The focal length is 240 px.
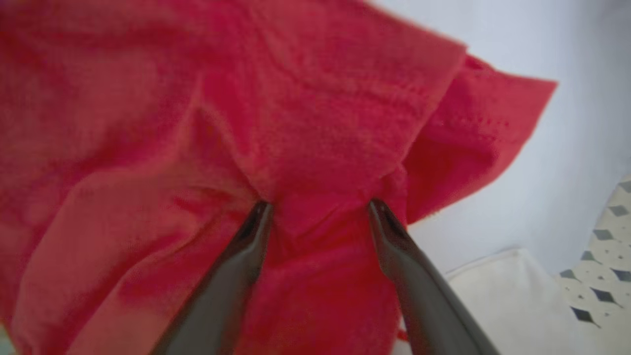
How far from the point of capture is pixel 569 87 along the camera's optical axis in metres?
0.20

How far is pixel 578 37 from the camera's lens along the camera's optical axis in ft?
0.63

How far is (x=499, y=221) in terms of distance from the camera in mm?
237

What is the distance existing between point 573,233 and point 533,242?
6.8 cm

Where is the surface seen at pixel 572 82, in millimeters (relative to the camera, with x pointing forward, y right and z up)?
(203, 232, 96)

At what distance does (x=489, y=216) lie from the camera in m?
0.23

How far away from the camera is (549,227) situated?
260 mm

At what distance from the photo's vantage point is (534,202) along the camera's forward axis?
24.3cm

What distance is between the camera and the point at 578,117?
21.8cm

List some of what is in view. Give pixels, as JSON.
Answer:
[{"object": "clothing", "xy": [296, 98]}]

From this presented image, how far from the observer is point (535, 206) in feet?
0.80

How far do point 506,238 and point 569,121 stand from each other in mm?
127

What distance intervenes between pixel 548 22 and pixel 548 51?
0.86 inches

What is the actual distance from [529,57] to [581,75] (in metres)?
0.08

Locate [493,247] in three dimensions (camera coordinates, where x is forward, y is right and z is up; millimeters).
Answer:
(245, 185, -62)
